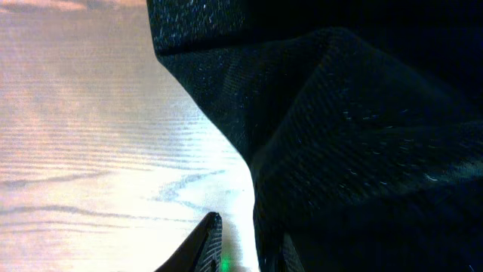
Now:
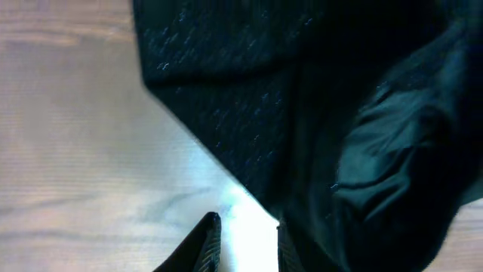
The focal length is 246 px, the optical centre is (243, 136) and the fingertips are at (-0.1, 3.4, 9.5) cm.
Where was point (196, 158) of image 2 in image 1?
[210, 139]
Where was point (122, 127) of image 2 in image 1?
[133, 102]
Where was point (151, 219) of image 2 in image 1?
[164, 200]
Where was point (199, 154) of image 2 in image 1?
[214, 135]
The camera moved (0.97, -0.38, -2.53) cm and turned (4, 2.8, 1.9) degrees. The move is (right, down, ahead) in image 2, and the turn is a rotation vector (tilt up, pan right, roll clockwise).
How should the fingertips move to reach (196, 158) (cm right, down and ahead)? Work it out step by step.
Same point in image 1: (210, 139)
Lens distortion: small
Corrected for the turn = (210, 139) rotated by (-4, -2.8, -1.9) degrees = (198, 158)
Disparity in x = 198 - 196 = 2 px, too small to triangulate
Depth by eye ~ 29.9 cm
Right of the camera = (x - centre x) * depth / focal length = (196 - 243) * 29.9 / 246 = -5.7 cm
Down from the camera = (y - centre y) * depth / focal length = (158 - 136) * 29.9 / 246 = 2.7 cm
Offset = (right, down, depth) - fingertips = (-5.7, 2.7, 29.9) - (-0.1, 3.4, 9.5) = (-5.6, -0.7, 20.4) cm
Would closing now pinch that exact spot? no
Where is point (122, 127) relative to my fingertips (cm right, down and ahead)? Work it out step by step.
Same point in image 1: (133, 102)
Lens distortion: small
Corrected for the turn = (133, 102) rotated by (-4, -2.8, -1.9) degrees = (118, 123)
Disparity in x = 118 - 122 = -4 px, too small to triangulate
Depth by eye ~ 28.5 cm
Right of the camera = (x - centre x) * depth / focal length = (122 - 243) * 28.5 / 246 = -14.0 cm
Down from the camera = (y - centre y) * depth / focal length = (127 - 136) * 28.5 / 246 = -1.0 cm
Offset = (right, down, depth) - fingertips = (-14.0, -1.0, 28.5) - (-0.1, 3.4, 9.5) = (-13.9, -4.4, 19.0) cm
Would closing now pinch that exact spot? no
